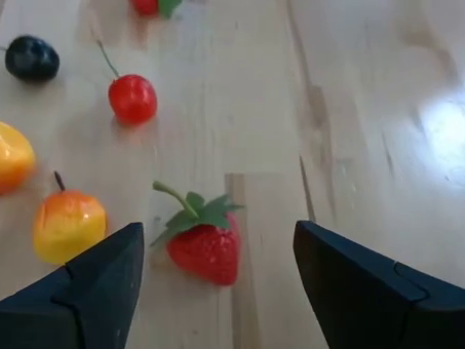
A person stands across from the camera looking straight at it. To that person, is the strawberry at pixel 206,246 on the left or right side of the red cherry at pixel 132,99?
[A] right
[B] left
[B]
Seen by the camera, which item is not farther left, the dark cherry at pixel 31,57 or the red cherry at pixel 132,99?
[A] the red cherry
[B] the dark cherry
[A]
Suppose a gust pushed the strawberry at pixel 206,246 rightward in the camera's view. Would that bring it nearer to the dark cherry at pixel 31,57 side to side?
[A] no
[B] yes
[A]
